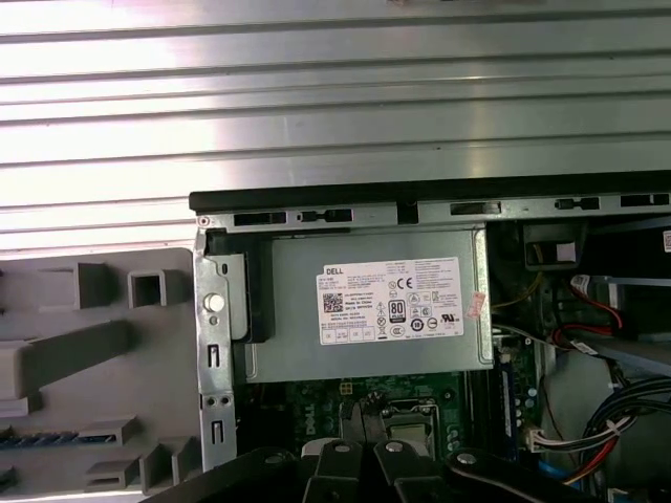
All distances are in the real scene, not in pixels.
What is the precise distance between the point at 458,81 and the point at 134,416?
1.395 ft

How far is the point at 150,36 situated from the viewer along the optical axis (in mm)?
384

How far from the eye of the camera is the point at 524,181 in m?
0.21

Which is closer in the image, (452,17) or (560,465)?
(560,465)

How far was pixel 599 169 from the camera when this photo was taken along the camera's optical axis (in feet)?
1.27

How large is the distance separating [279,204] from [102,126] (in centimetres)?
26.9

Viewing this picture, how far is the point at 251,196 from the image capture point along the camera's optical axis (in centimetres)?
21.1

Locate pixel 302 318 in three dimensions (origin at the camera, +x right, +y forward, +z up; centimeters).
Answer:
(-1.7, 22.1, -3.2)

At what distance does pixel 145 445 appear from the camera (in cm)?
36.6

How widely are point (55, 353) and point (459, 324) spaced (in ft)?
0.83

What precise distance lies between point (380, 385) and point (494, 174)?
0.22m

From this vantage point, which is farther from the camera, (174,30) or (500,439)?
(174,30)

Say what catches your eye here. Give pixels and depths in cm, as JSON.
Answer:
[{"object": "moulded tray", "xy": [73, 347], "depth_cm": 29.1}]

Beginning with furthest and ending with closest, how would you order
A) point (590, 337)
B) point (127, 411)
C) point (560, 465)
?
1. point (127, 411)
2. point (560, 465)
3. point (590, 337)

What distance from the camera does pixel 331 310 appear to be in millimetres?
222

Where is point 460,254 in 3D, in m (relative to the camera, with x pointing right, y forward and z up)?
(0.068, 0.224, 0.002)

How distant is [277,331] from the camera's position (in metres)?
0.22

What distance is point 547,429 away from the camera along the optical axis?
1.189ft
